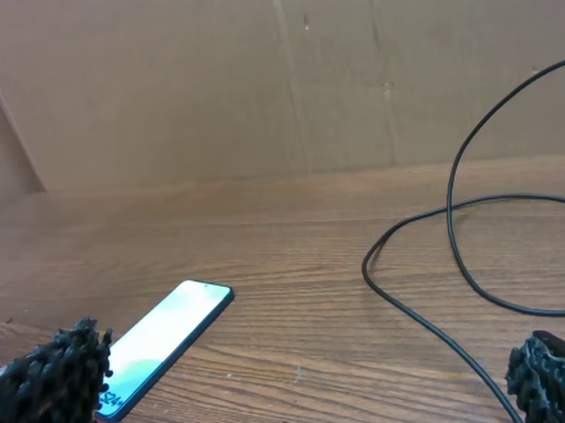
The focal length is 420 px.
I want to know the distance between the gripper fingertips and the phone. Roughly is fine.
It measures 13 inches.
